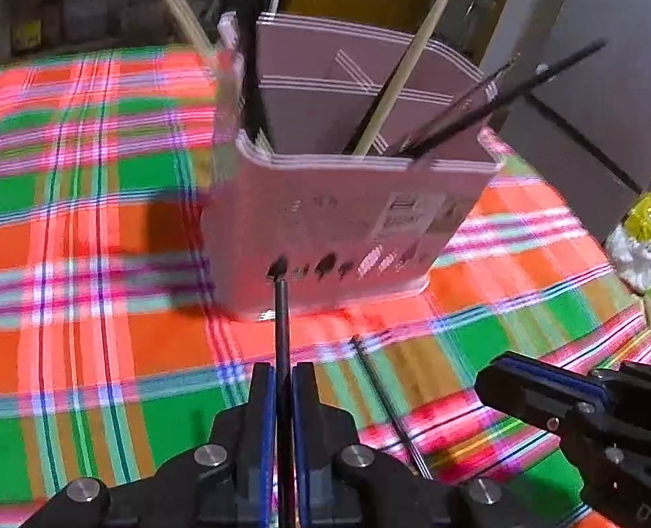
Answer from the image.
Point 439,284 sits 291 millimeters from the camera.
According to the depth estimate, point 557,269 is 341 millimeters from the camera.
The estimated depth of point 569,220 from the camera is 404 millimeters.
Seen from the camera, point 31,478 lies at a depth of 135 millimeters.
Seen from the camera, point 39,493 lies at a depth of 132 millimeters.
